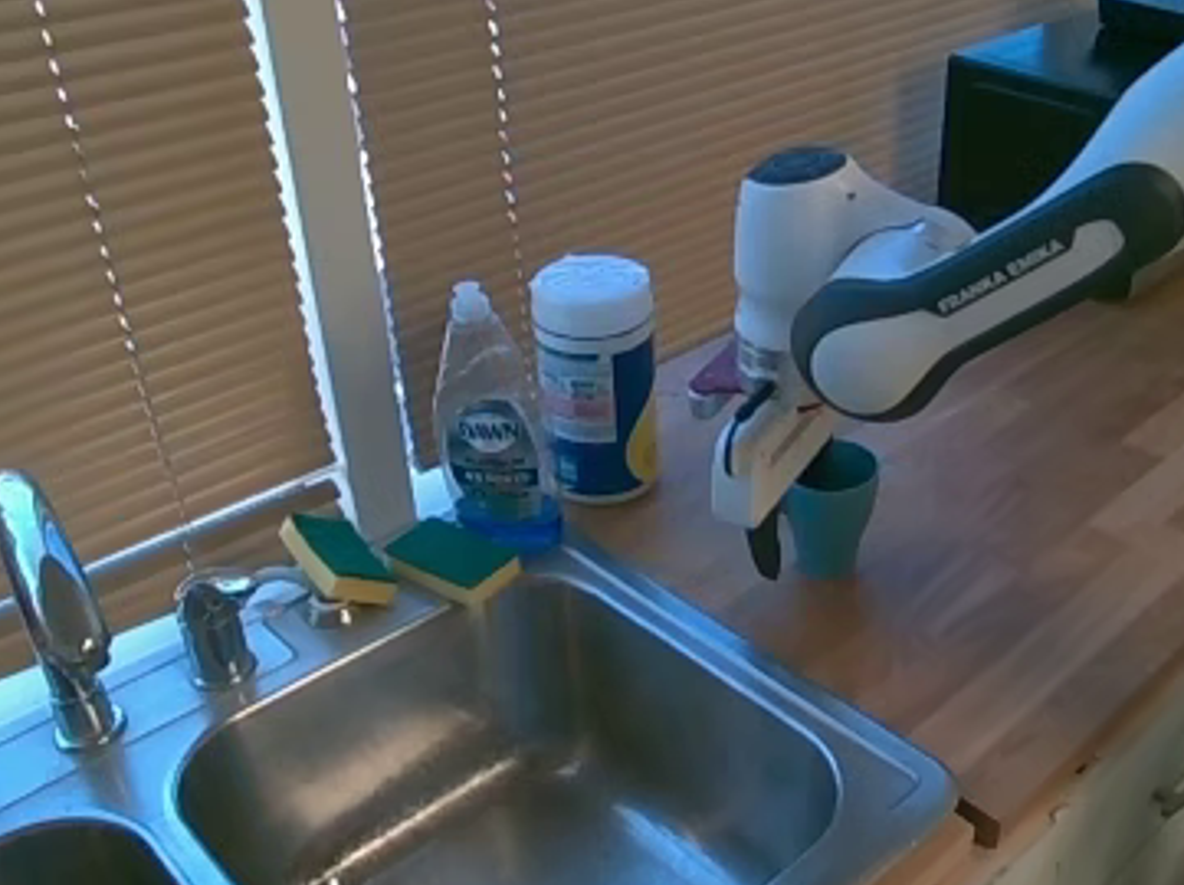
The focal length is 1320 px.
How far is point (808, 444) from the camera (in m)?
1.02
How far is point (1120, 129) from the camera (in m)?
0.75
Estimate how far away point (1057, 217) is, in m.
0.74
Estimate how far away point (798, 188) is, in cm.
87.6
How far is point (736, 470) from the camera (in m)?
0.95
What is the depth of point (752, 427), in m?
0.95
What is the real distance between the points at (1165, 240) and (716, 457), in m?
0.35
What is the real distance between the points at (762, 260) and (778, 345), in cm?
6.7
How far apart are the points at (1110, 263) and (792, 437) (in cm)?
31.5
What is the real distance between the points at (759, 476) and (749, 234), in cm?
17.5
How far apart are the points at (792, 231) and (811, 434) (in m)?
0.20
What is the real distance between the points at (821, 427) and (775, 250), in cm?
19.2
